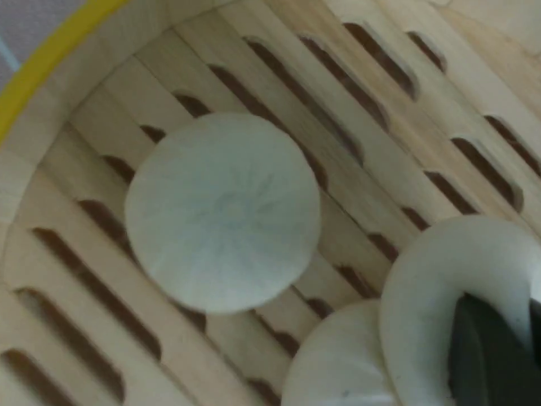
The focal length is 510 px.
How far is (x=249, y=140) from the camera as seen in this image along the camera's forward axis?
0.13m

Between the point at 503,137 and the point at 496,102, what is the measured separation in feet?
0.04

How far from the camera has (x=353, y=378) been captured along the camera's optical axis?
0.12m

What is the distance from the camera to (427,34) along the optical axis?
0.17 meters

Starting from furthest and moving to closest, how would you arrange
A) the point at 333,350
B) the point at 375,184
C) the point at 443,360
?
1. the point at 375,184
2. the point at 333,350
3. the point at 443,360

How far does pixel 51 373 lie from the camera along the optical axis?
5.52 inches

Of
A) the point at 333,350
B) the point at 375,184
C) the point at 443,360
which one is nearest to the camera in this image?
the point at 443,360

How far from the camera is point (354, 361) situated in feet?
0.42

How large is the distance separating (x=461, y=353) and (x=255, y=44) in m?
0.11

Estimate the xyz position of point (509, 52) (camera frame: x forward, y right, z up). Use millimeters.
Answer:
(173, 81, 51)

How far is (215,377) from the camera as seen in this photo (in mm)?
144

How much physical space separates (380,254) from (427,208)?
2.1 centimetres

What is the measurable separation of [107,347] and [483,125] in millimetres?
134

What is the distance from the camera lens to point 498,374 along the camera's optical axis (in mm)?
82

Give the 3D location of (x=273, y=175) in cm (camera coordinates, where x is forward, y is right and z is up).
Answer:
(12.6, 0.1, 0.7)

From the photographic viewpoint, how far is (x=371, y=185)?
158 millimetres

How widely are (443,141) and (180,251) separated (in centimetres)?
9.3

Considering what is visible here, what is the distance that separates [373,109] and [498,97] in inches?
1.73

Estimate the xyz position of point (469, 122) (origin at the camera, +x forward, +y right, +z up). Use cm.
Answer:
(16.6, 6.5, 2.6)

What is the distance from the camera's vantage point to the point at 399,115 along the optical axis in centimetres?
16.3

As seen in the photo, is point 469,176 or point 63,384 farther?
point 469,176

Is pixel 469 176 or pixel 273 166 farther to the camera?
pixel 469 176

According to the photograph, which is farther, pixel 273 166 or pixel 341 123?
pixel 341 123
